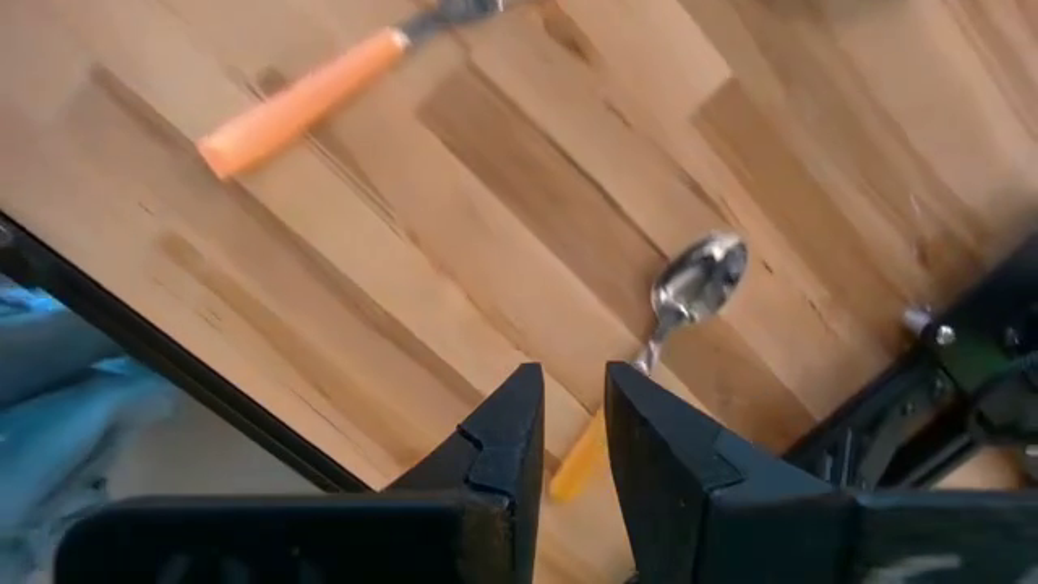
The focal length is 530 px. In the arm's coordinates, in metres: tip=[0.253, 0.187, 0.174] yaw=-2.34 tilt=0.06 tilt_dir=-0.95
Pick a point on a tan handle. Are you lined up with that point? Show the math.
Tan handle: at (578, 463)
Where the gripper would land: (545, 225)
Gap right in the image: about 0.022 m
Gap up in the image: about -0.149 m
Image right, in the arm's axes = (cos(yaw), sin(yaw)) = (cos(-2.34), sin(-2.34)) = (-0.696, -0.718)
Image up, in the arm's axes = (-sin(yaw), cos(yaw)) = (0.718, -0.696)
Move = gap right * image right + gap up * image up = 0.022 * (-0.696, -0.718) + (-0.149) * (0.718, -0.696) = (-0.122, 0.088) m
Goal = tip + move = (0.253, 0.187) + (-0.122, 0.088) = (0.131, 0.275) m
Length of the move = sqrt((-0.122)^2 + 0.088^2) = 0.150 m
Lined up (within 0.02 m)? 0.150 >= 0.02, so no
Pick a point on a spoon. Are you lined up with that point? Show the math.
Spoon: at (698, 284)
Where the gripper would land: (545, 225)
Gap right in the image: about 0.086 m
Gap up in the image: about -0.033 m
Image right, in the arm's axes = (cos(yaw), sin(yaw)) = (cos(-2.34), sin(-2.34)) = (-0.696, -0.718)
Image up, in the arm's axes = (-sin(yaw), cos(yaw)) = (0.718, -0.696)
Move = gap right * image right + gap up * image up = 0.086 * (-0.696, -0.718) + (-0.033) * (0.718, -0.696) = (-0.084, -0.039) m
Goal = tip + move = (0.253, 0.187) + (-0.084, -0.039) = (0.169, 0.148) m
Length of the move = sqrt((-0.084)^2 + (-0.039)^2) = 0.093 m
Lined up (within 0.02 m)? 0.093 >= 0.02, so no
